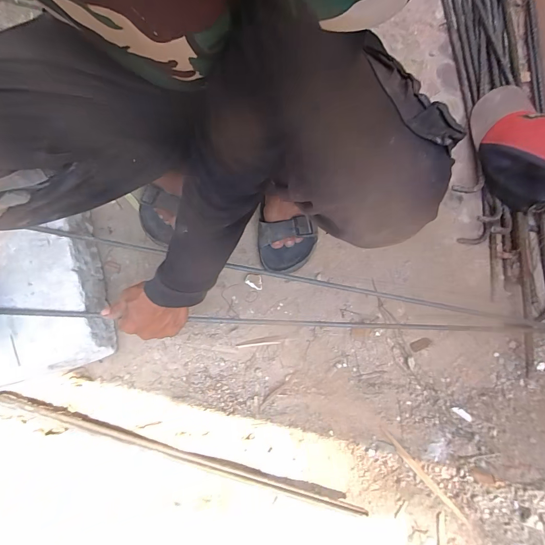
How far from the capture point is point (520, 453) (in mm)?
493

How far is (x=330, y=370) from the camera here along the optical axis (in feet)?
1.829

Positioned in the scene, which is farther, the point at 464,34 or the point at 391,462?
the point at 464,34

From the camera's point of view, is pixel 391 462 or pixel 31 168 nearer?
pixel 31 168

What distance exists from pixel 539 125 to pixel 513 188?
10.9 cm

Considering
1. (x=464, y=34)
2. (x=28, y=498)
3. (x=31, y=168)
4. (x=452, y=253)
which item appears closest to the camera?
(x=31, y=168)

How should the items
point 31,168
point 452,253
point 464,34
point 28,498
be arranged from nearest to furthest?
1. point 31,168
2. point 28,498
3. point 452,253
4. point 464,34

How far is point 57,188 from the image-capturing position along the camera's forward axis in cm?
31.6

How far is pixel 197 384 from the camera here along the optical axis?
54.9 centimetres

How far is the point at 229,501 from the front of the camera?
1.566ft

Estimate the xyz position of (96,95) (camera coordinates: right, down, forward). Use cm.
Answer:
(-18.3, -18.5, 33.3)

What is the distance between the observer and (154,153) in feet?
1.362

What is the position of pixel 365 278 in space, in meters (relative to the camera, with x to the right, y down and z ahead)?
(0.178, 0.010, 0.588)

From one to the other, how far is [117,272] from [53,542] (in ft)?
1.336

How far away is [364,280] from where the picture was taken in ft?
1.929

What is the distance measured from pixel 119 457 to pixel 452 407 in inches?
21.30

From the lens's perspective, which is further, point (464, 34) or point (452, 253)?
point (464, 34)

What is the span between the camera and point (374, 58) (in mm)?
242

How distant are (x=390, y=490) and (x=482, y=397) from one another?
22.6 centimetres

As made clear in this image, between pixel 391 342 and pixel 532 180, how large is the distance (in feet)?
1.274

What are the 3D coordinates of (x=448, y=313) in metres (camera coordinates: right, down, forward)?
(0.325, 0.074, 0.567)

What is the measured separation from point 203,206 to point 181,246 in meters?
0.072

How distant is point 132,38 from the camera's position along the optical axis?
26.0 cm
